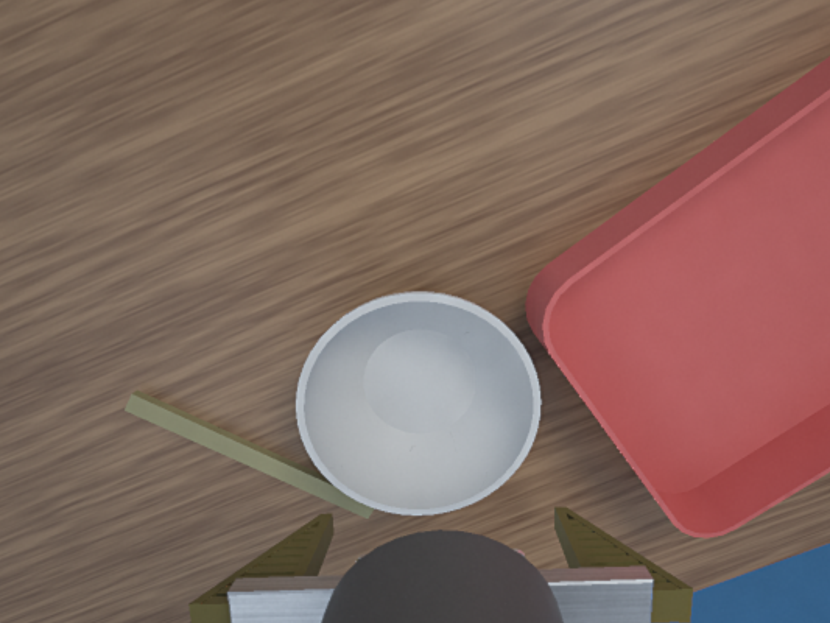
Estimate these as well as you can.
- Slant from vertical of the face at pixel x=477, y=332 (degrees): 41°
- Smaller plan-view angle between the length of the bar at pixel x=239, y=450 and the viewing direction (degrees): 62°
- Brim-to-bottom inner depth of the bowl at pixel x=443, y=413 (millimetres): 37mm
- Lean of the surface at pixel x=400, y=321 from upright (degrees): 49°
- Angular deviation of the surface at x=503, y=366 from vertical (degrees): 38°
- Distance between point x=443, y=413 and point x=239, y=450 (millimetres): 114mm
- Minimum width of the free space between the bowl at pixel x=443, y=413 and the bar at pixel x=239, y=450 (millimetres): 31mm
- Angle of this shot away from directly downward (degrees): 14°
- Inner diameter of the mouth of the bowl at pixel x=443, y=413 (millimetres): 109mm
